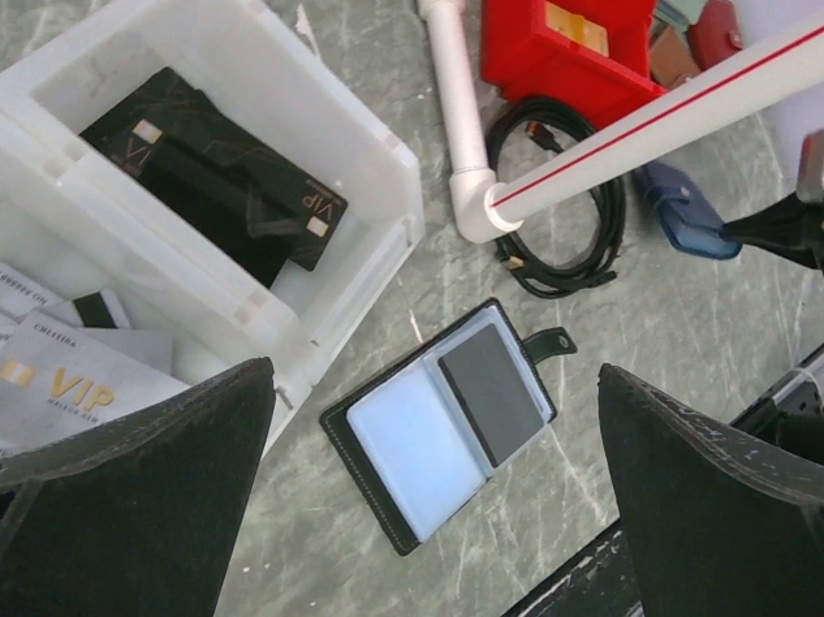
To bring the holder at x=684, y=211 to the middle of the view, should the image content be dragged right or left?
left
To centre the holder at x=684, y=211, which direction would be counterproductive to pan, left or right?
left
